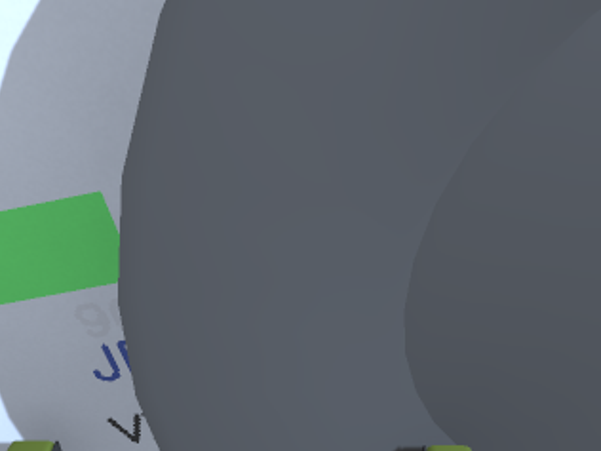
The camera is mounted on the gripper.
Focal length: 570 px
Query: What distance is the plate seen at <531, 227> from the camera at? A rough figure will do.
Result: 4 inches
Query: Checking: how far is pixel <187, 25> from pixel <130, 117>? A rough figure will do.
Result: 1 inch
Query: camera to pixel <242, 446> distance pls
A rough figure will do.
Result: 4 inches
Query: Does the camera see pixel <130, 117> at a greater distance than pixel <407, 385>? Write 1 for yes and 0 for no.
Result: 0
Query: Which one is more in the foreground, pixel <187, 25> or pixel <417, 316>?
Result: pixel <187, 25>
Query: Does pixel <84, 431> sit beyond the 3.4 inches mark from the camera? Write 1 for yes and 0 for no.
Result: 1
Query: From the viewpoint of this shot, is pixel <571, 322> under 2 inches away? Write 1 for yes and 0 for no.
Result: 0
